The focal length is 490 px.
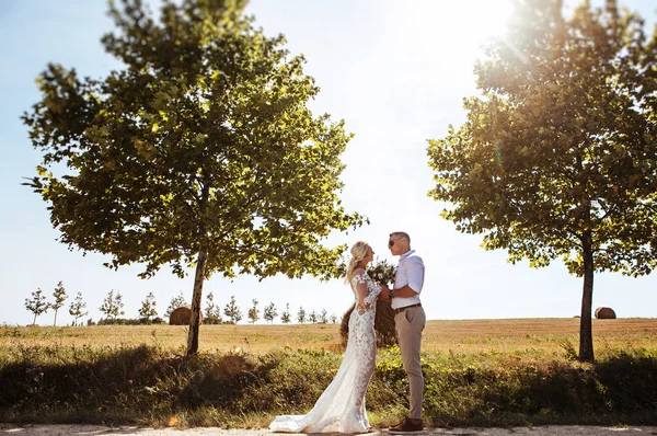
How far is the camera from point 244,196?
52.4 feet

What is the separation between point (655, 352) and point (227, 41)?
16.6 m

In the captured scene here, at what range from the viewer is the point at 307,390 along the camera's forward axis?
482 inches

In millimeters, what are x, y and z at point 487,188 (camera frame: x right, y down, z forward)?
(5218, -950, 16203)

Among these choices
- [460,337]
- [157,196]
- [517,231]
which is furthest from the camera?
[460,337]

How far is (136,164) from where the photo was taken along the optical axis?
12.0m

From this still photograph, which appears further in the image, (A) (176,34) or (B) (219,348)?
(B) (219,348)

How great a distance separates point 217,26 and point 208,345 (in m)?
18.1

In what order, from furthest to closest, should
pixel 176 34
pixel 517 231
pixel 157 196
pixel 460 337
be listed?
pixel 460 337
pixel 517 231
pixel 157 196
pixel 176 34

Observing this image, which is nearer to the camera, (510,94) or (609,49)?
(609,49)

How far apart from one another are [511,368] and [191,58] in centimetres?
1154

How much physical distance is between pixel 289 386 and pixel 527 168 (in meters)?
10.1

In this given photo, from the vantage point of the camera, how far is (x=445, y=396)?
436 inches

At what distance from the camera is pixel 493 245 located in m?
19.3

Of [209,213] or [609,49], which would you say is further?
[209,213]

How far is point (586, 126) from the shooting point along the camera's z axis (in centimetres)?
1395

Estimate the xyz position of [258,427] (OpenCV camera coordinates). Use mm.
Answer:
(-1306, 3937, 9289)

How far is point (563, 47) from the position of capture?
16.5 ft

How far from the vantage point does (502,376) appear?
12.3 metres

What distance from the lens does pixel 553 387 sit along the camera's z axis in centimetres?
1153

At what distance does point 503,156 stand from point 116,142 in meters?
12.7

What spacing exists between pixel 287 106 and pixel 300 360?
7812mm

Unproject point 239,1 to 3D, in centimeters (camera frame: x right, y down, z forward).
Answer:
(-81, -197, 451)
